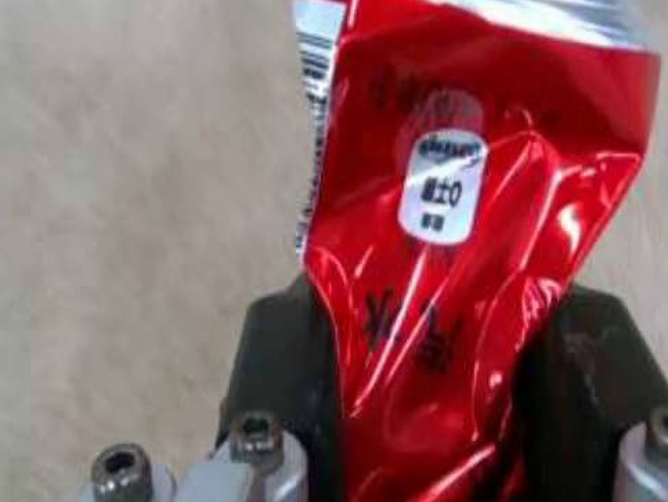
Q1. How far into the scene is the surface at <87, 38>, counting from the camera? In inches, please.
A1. I'd say 23.8 in.

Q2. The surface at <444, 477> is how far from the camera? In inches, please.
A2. 4.1 in.

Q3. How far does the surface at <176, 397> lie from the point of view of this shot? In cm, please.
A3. Depth: 45.6 cm.

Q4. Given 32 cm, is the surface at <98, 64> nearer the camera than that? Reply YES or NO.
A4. NO

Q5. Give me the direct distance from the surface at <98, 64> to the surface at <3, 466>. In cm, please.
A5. That's roughly 26.1 cm.

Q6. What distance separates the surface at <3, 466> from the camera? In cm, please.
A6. 47.4 cm.

